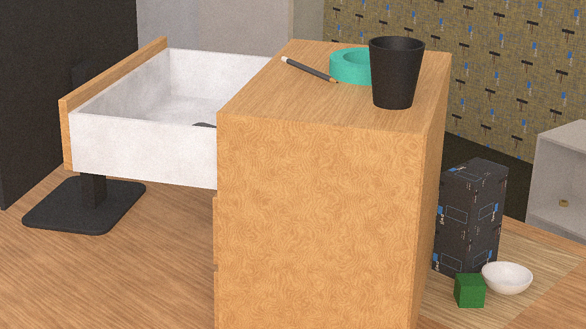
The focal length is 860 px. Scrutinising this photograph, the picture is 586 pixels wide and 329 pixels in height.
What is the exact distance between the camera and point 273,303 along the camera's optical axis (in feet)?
3.829

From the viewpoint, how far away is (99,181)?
1594mm

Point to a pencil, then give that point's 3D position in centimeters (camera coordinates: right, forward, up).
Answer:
[309,70], at (2.3, 123.9, 13.7)

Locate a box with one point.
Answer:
(469, 217)

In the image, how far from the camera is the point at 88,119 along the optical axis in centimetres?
114.7

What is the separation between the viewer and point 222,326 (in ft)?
3.946

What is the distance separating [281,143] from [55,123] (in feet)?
1.802

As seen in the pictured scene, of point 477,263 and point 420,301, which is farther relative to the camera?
point 477,263

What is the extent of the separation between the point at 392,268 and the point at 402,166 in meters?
0.143

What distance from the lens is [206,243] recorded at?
4.922 feet

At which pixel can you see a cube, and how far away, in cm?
[469, 290], 131.4 cm

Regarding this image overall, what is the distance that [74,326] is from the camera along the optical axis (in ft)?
4.125

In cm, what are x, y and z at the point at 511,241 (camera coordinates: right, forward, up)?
(39.0, 153.0, -13.9)

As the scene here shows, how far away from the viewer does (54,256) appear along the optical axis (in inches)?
56.92

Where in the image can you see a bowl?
(507,277)

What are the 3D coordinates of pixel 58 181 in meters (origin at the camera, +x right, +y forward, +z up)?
(-0.473, 1.726, -0.034)

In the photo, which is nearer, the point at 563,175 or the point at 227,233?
the point at 227,233

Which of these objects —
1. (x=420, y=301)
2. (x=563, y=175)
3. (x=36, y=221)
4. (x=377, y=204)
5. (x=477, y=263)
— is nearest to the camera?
(x=377, y=204)

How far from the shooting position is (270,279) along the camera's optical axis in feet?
3.783

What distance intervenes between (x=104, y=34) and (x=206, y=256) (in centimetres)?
47.9

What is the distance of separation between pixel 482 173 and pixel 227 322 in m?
0.476
